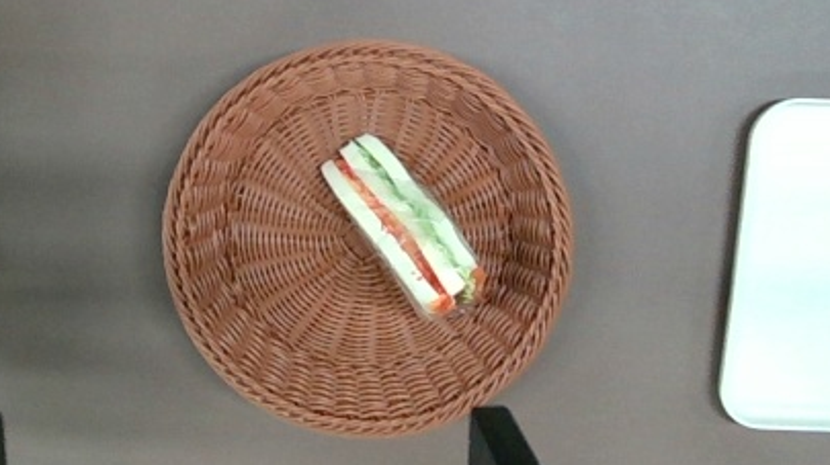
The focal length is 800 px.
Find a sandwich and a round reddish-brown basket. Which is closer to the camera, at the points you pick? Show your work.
Sandwich: at (400, 226), depth ≈ 52.8 cm
Round reddish-brown basket: at (259, 269), depth ≈ 62.0 cm
Depths: 52.8 < 62.0
Closer: sandwich
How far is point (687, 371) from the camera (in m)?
0.635
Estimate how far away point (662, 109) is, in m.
0.601
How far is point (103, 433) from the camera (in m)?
0.663
